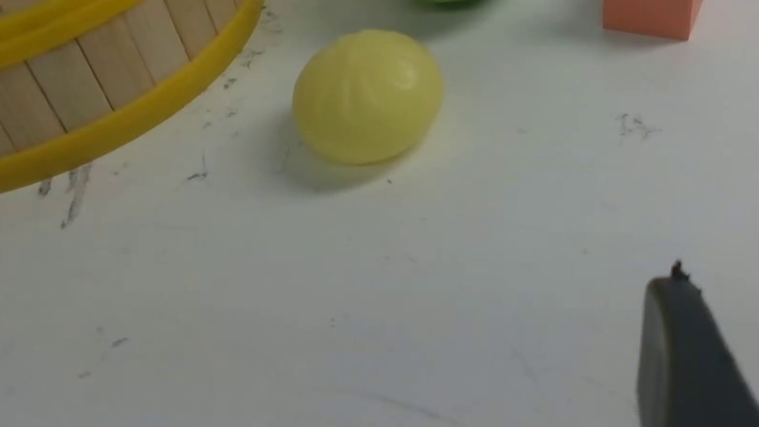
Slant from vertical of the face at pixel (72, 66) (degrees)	4°
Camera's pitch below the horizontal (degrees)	48°
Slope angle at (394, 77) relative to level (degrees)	36°
